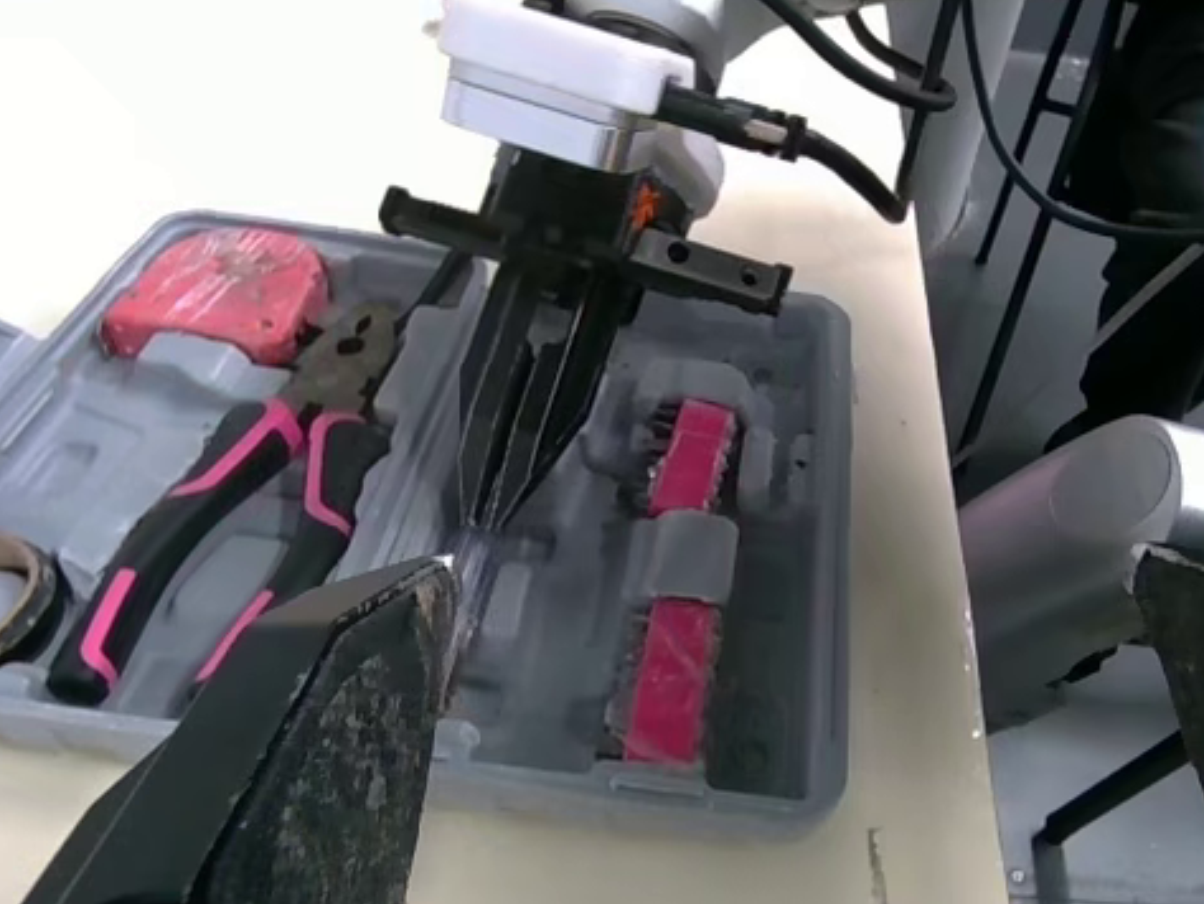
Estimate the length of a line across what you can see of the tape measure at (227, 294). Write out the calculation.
Real size ≈ 6.4 cm
Edges: (122, 289), (327, 300)
Size in pixels = √((327 - 122)² + (300 - 289)²) = 205 px
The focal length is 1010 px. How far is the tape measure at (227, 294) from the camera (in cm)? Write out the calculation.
Distance from the camera = focal length × real size / size in pixels = 1010 × 6.4 / 205 = 31.5 cm
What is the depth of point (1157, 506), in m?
0.40
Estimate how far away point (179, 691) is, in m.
0.23
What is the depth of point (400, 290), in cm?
33.3
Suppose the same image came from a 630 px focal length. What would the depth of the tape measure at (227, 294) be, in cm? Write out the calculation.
Distance from the camera = focal length × real size / size in pixels = 630 × 6.4 / 205 = 19.7 cm
